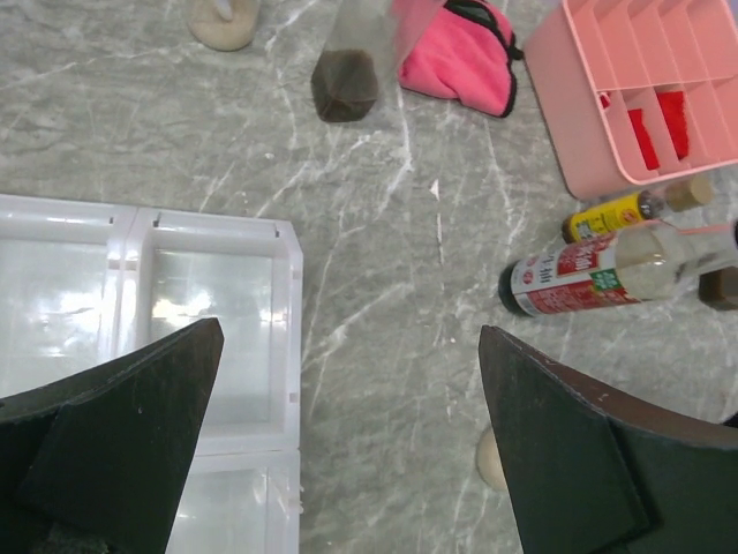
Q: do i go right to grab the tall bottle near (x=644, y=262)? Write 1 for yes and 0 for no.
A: 1
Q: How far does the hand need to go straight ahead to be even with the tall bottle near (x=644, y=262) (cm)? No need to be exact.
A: Roughly 15 cm ahead of the tips.
